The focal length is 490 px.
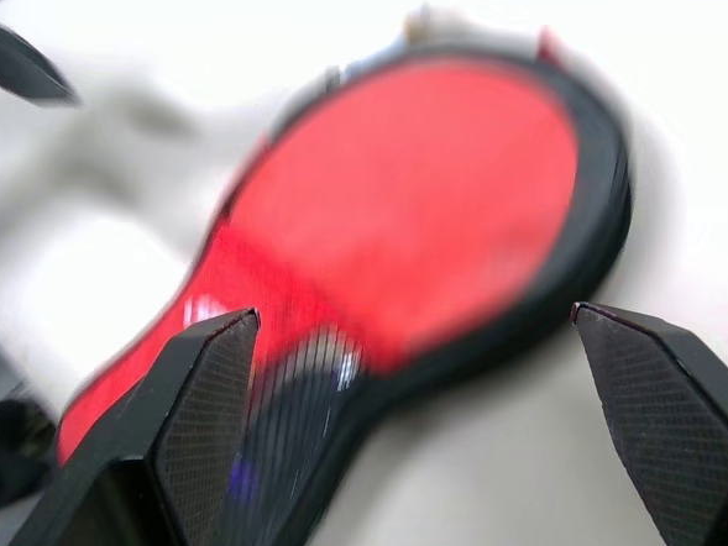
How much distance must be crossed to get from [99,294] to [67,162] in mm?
130

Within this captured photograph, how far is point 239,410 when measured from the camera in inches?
3.51

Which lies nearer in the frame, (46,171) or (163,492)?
(163,492)

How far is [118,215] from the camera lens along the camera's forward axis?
28.8cm

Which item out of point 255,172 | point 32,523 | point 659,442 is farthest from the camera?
point 255,172

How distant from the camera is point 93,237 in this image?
0.285 m

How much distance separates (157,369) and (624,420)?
0.078 m

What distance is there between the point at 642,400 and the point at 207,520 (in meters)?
0.071

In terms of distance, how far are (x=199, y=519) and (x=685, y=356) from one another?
0.075 m

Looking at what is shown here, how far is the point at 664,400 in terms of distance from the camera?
0.073 m

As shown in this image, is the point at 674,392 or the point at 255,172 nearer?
the point at 674,392

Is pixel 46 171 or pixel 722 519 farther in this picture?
pixel 46 171

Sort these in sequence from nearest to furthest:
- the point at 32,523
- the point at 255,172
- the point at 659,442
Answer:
the point at 32,523 < the point at 659,442 < the point at 255,172

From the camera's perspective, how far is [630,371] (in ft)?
0.272

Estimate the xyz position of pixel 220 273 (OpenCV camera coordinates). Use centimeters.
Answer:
(-6.5, 0.0, 22.0)

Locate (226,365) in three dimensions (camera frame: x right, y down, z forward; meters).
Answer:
(-0.024, 0.016, 0.084)

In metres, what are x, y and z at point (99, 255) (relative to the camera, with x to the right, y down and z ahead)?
(-0.150, -0.010, 0.275)

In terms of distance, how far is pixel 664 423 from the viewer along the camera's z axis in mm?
73

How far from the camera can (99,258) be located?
0.897 ft

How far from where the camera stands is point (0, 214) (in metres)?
0.321

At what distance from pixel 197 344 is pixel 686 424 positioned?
0.073 metres

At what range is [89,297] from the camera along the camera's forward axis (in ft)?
0.853

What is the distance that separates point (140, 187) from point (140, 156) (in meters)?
0.029
